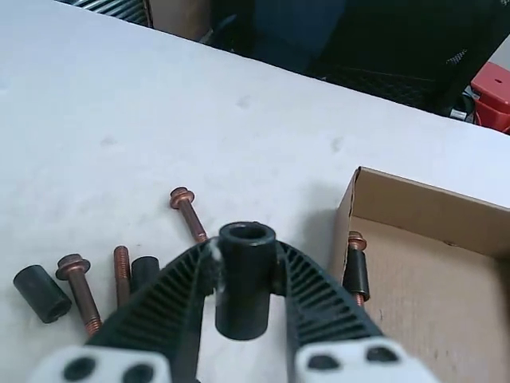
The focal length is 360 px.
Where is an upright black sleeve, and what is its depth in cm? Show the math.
Position in the image: (245, 279)
Endpoints: (219, 280), (275, 281)
Span in the image = sqrt((275 - 219)^2 + (281 - 280)^2) = 56 px
Physical span: about 1.9 cm
Distance = focal length * physical span / span in the image = 360 * 1.9 / 56 = 12.2 cm
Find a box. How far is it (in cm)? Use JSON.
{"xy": [414, 203], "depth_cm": 28.3}
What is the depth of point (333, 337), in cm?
8.2
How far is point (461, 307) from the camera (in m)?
0.264
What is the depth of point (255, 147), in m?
0.354
